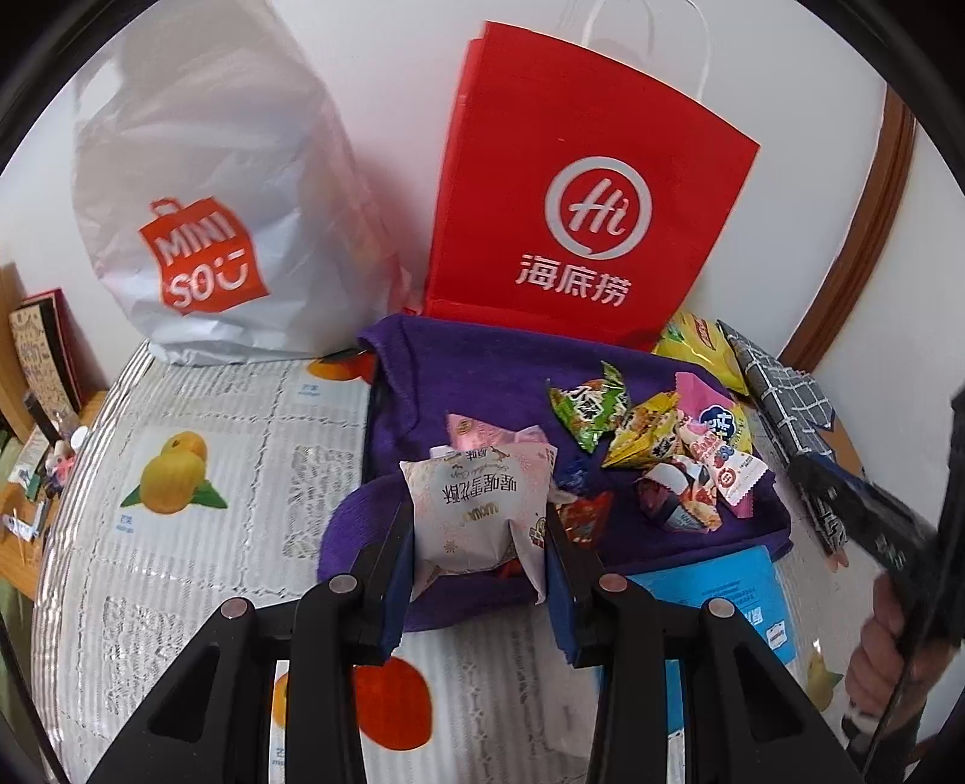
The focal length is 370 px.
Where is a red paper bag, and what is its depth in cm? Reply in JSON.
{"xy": [591, 186], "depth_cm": 21.8}
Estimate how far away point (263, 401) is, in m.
0.241
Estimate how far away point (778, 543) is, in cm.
21.2
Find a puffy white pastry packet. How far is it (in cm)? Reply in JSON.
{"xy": [477, 502], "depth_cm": 10.4}
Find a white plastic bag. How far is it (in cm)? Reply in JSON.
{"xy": [229, 219], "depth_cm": 16.1}
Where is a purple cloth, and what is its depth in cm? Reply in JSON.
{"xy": [490, 374], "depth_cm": 30.6}
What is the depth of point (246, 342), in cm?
24.3
